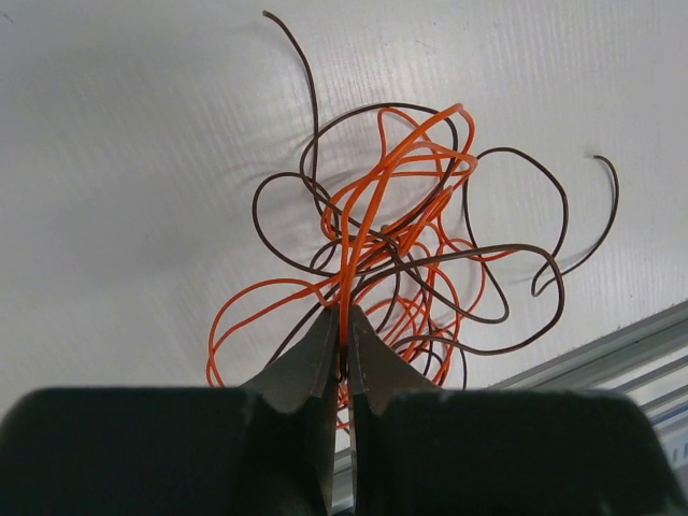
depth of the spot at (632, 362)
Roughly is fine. The spot at (632, 362) has a depth from the camera of 12 in.
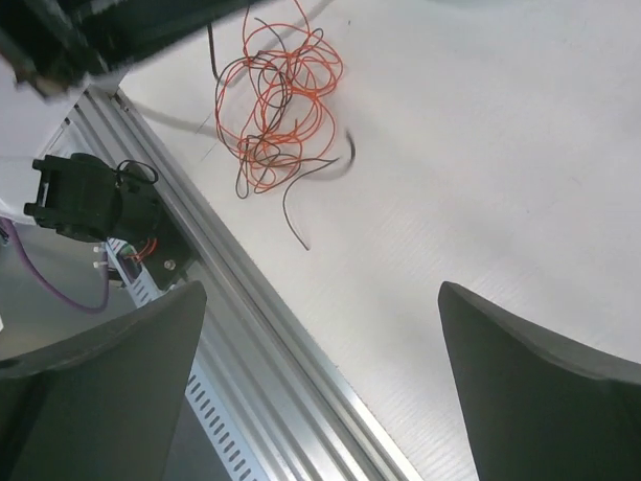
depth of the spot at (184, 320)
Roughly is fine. The spot at (184, 320) has a depth from the camera of 5 in.
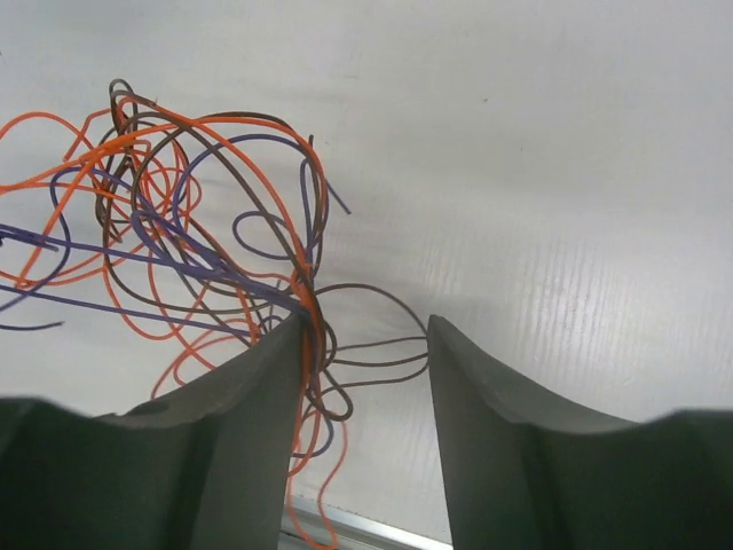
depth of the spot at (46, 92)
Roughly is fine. The spot at (46, 92) has a depth from the camera of 14 in.
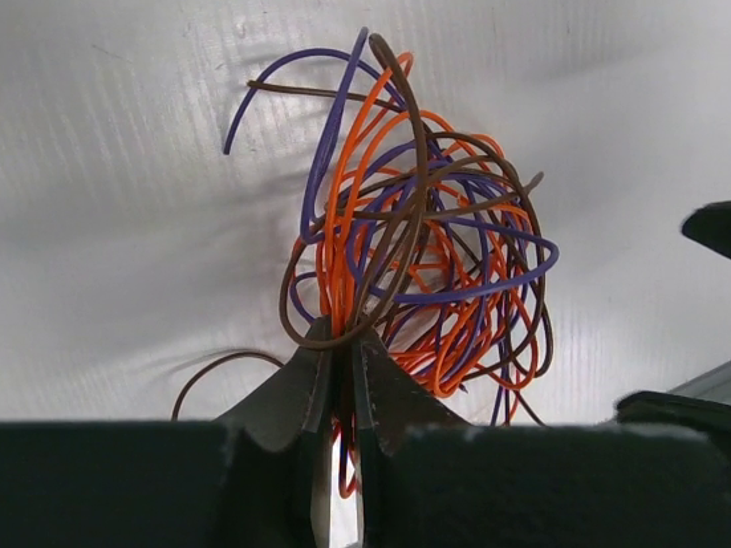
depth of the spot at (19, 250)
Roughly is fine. The spot at (19, 250) has a depth from the camera of 6 in.
